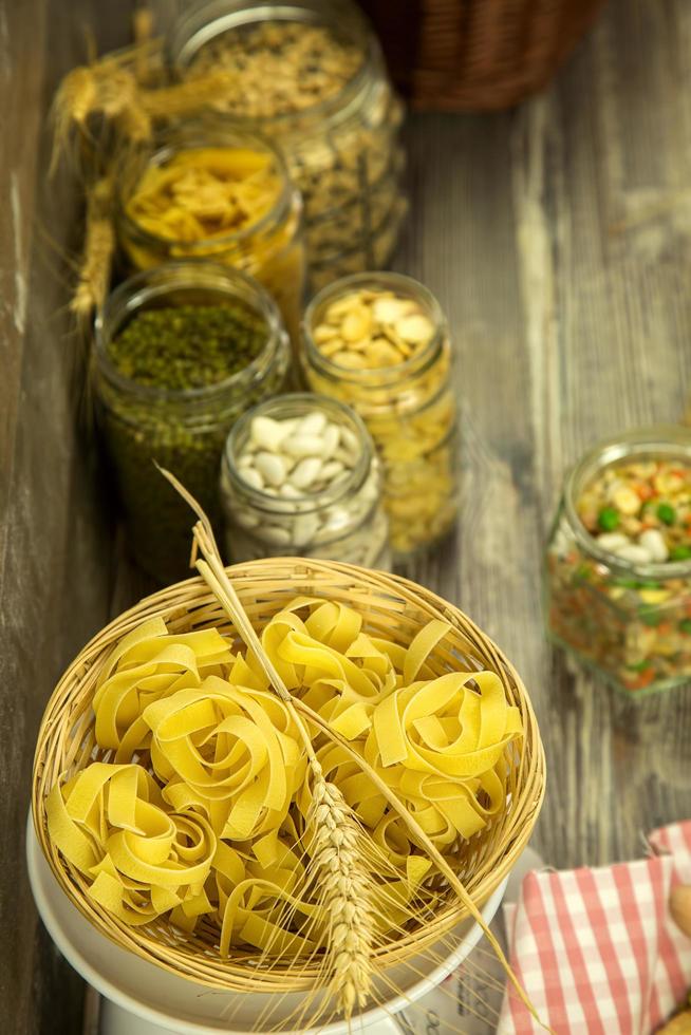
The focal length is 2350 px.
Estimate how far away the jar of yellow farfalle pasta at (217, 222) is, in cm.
122.8
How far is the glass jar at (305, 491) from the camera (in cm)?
112.9
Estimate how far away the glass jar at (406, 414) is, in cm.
119.0
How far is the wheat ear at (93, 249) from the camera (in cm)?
120.3
